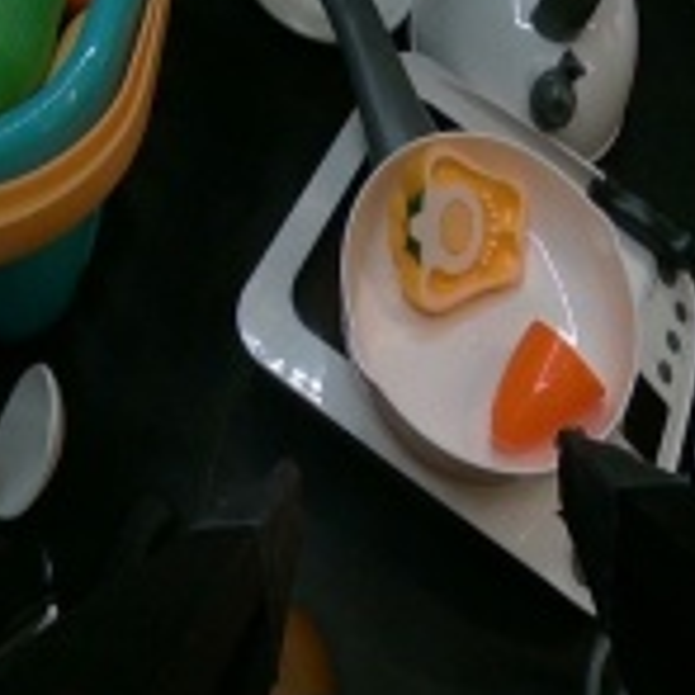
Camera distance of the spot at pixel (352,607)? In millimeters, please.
270 millimeters
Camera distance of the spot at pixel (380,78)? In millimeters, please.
292 millimeters
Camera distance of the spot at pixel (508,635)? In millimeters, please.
272 millimeters
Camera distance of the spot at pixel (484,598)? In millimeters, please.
277 millimeters
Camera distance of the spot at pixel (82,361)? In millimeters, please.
297 millimeters
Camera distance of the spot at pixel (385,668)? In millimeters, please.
263 millimeters
